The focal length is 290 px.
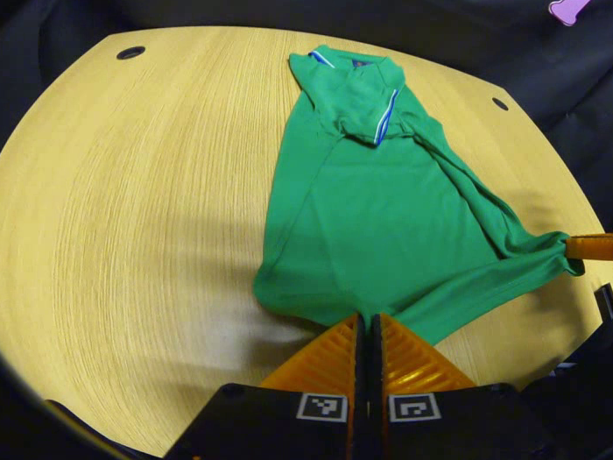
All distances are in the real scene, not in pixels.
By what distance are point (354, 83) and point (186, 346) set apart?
41.9 cm

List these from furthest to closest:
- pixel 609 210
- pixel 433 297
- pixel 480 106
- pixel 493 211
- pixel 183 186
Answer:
1. pixel 609 210
2. pixel 480 106
3. pixel 493 211
4. pixel 183 186
5. pixel 433 297

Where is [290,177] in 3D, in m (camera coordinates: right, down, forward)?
(-0.017, -0.057, 0.265)

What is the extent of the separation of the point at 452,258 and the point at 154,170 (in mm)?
313

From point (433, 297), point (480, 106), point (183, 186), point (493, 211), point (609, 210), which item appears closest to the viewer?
point (433, 297)

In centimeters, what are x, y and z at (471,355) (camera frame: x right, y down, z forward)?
(14.5, 14.0, 20.6)

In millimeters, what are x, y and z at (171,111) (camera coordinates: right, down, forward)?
(-171, -150, 280)

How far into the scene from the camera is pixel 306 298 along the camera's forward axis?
0.668 feet

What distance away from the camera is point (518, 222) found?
286mm

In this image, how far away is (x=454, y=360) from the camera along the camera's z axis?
20.3 cm

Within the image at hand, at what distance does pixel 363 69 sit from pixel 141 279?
457 mm

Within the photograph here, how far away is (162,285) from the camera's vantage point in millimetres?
199

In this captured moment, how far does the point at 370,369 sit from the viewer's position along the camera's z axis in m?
0.101

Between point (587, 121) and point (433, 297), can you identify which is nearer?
point (433, 297)

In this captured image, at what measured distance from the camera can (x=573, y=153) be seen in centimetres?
57.9

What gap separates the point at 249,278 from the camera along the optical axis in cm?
21.7

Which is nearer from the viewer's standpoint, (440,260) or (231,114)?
(440,260)

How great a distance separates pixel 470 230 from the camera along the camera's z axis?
0.273 meters

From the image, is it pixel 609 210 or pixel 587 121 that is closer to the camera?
pixel 587 121

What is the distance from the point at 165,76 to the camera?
0.309 meters

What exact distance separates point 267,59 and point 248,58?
3.2 cm

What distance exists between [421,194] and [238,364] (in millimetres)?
260

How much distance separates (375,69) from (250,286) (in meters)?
0.434
